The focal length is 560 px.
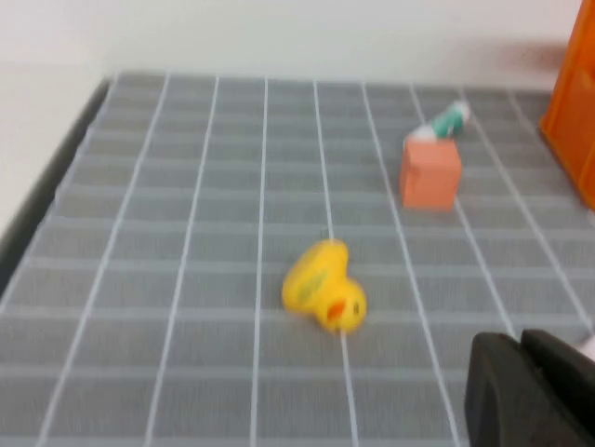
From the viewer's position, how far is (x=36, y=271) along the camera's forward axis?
1.163 feet

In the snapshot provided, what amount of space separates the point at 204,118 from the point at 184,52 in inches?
4.07

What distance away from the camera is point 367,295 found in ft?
1.143

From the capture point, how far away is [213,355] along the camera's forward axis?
1.013 feet

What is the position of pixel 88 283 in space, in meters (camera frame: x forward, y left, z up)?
(0.348, 0.126, -0.032)

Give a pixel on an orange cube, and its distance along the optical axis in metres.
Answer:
(429,173), 0.400 metres

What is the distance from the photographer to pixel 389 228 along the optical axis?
1.314ft

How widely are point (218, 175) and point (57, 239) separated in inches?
5.08

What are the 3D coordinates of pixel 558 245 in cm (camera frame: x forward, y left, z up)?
(39.2, -18.3, -1.0)

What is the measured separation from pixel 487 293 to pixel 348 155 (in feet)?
0.582

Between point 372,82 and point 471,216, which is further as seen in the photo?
point 372,82

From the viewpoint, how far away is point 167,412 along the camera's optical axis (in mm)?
281

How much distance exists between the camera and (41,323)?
0.322 m

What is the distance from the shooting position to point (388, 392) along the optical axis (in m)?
0.294

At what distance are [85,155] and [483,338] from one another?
0.417 meters

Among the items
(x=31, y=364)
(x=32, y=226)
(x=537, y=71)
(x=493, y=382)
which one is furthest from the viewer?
(x=537, y=71)

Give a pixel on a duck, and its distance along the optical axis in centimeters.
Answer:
(324,286), 30.7 centimeters

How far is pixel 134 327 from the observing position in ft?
1.056

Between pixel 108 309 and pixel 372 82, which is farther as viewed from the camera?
pixel 372 82
